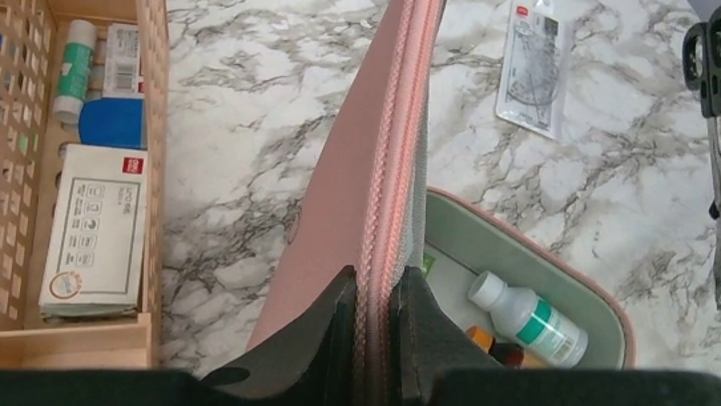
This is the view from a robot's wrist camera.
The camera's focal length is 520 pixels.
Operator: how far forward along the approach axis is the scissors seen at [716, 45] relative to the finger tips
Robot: 12.9 centimeters
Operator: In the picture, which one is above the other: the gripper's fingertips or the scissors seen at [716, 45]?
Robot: the scissors seen at [716, 45]
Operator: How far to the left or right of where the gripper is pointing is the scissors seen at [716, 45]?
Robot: right 15.2 centimeters
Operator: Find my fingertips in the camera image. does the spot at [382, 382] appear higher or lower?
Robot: lower
